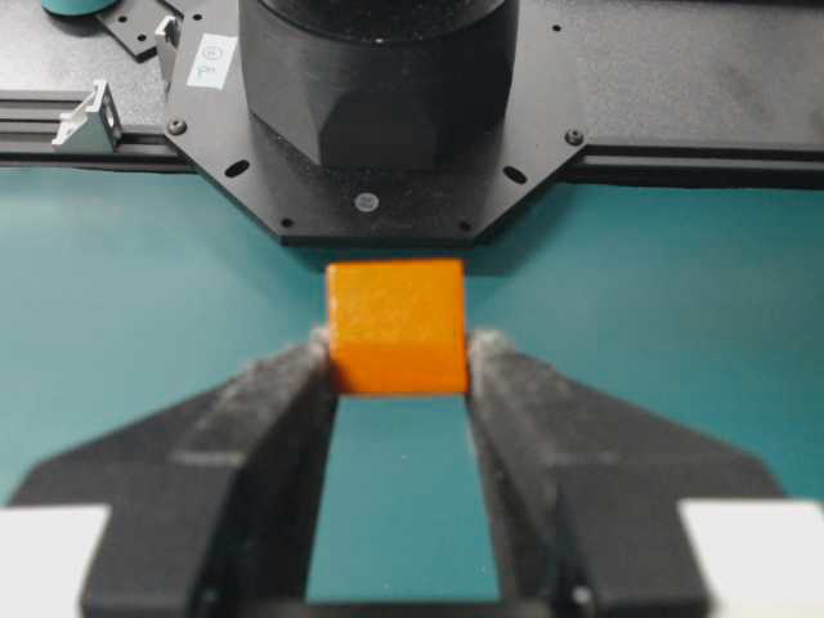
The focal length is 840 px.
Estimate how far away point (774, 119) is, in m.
0.42
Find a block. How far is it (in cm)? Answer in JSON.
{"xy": [395, 325], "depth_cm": 15.4}
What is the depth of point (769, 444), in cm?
32.5
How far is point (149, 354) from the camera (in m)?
0.33
